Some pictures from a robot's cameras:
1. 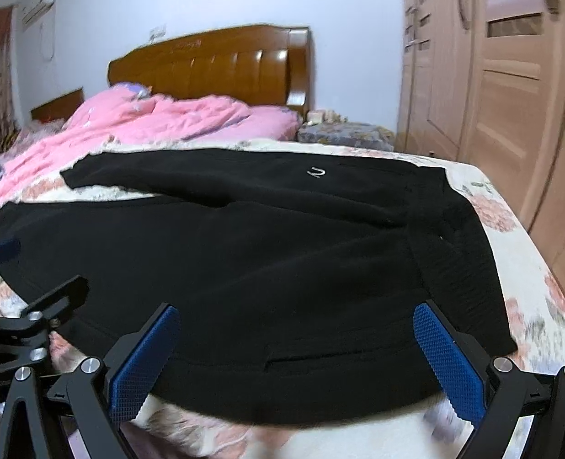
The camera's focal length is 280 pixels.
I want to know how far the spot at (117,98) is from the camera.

approximately 1.53 m

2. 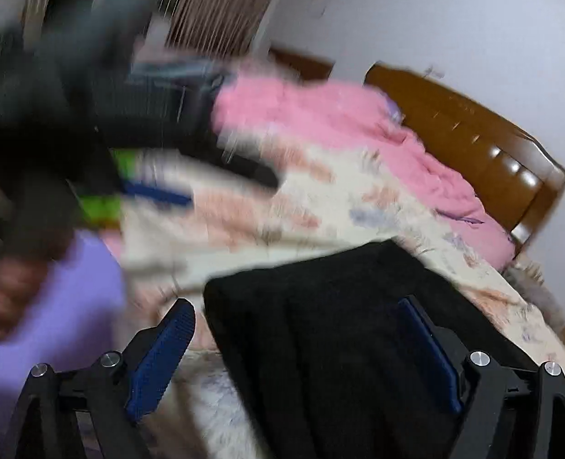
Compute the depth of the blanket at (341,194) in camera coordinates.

approximately 0.51 m

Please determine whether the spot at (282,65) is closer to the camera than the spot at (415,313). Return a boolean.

false

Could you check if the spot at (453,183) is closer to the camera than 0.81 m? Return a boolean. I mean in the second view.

false

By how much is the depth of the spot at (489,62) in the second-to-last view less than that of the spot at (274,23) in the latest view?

2.99 m

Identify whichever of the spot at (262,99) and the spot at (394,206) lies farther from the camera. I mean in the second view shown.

the spot at (262,99)

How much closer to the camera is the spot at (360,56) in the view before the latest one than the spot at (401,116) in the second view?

0.23 m

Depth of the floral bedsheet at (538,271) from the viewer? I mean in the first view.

approximately 0.25 m

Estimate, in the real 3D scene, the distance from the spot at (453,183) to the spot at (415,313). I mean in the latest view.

approximately 1.45 m

